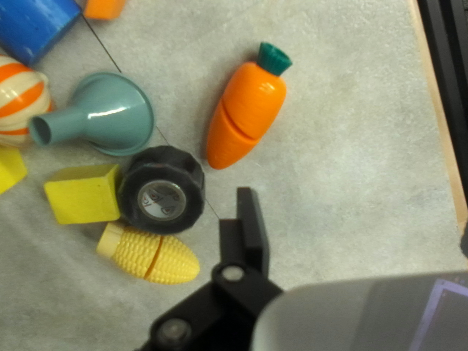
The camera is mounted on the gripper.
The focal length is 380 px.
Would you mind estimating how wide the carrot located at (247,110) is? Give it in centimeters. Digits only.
3.4
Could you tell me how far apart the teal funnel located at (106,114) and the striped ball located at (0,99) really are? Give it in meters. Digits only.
0.053
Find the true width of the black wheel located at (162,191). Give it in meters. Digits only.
0.053
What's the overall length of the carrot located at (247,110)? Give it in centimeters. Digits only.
8.1
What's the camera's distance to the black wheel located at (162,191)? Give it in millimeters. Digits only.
245
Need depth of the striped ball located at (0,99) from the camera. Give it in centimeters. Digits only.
19.2
